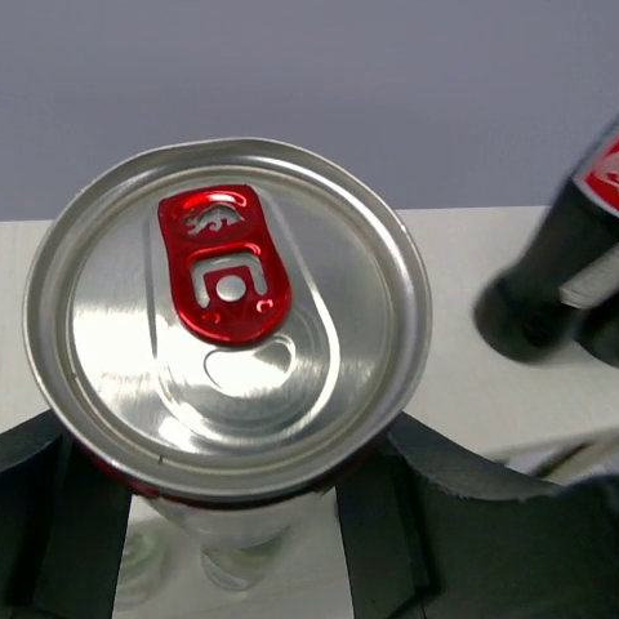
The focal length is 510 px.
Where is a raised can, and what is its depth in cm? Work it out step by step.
Location: (226, 316)
Endpoints: (91, 453), (361, 183)
Apparent span = √((361 - 91)² + (453 - 183)²) = 382 px
True span ≈ 6.8 cm
Depth = focal length × true span / apparent span = 510 × 6.8 / 382 = 9.1 cm
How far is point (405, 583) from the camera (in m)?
0.07
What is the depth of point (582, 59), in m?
0.42
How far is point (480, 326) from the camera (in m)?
0.32
